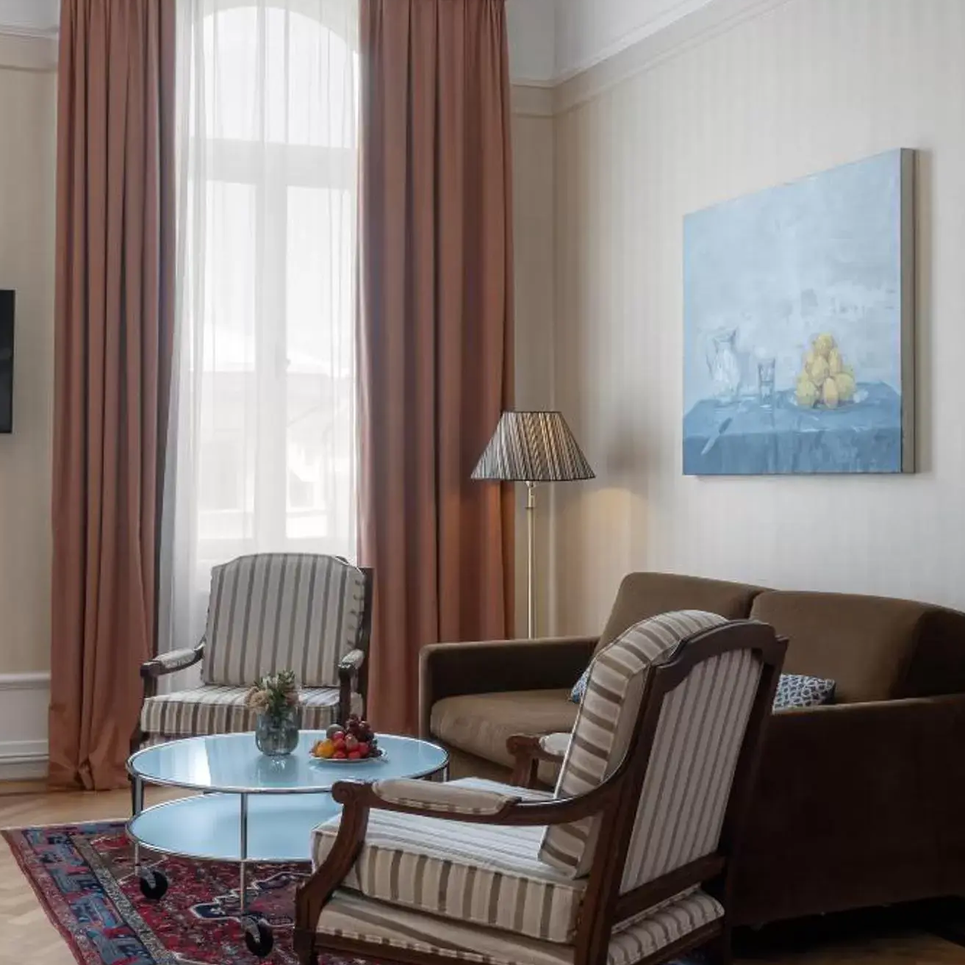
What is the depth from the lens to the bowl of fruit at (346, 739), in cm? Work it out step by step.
Edge pixels: (309, 751), (382, 750)
Real size across the view ≈ 19.3 cm
Size in the image = √((382 - 309)² + (751 - 750)²) = 73 px
Focal length ≈ 1600 px
Depth = focal length · real size / size in the image = 1600 · 19.3 / 73 = 423.0 cm
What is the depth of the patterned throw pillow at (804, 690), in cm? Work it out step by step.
Edge pixels: (774, 693), (834, 699)
Real size across the view ≈ 15.5 cm
Size in the image = √((834 - 774)² + (699 - 693)²) = 60 px
Depth = focal length · real size / size in the image = 1600 · 15.5 / 60 = 413.3 cm
